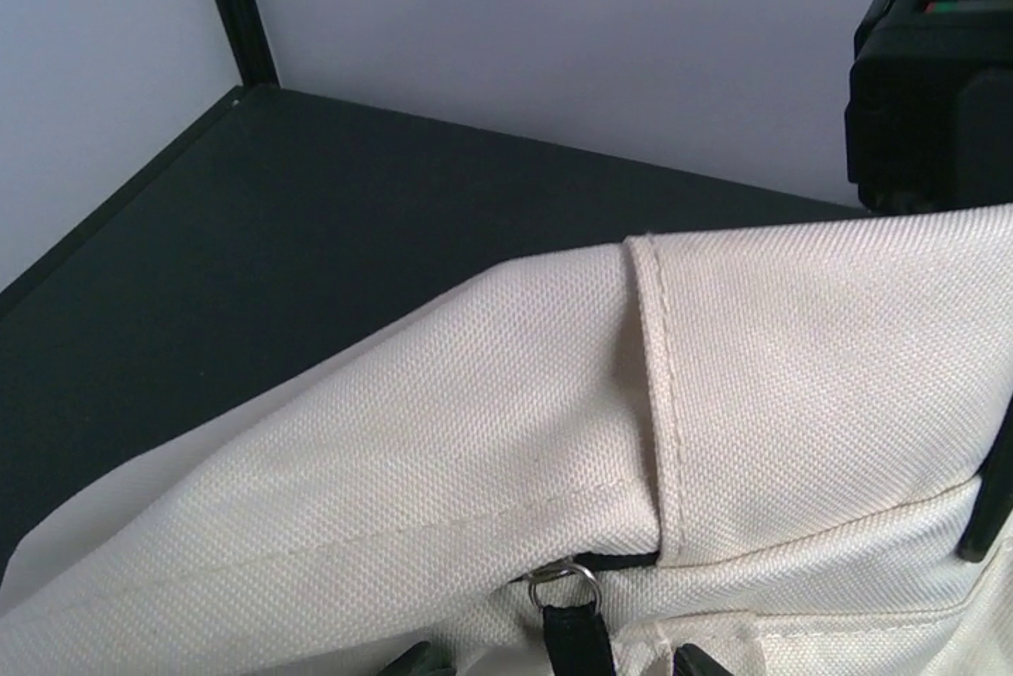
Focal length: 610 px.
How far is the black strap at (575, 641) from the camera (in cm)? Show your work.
Real span ≈ 1.1 cm
Edge pixels: (546, 644), (608, 638)
Span in the image = √((608 − 546)² + (644 − 638)²) = 62 px
Depth = focal length × real span / span in the image = 610 × 1.1 / 62 = 10.8 cm
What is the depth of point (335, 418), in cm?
10.1
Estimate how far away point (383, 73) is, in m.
0.68
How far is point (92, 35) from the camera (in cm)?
50.6
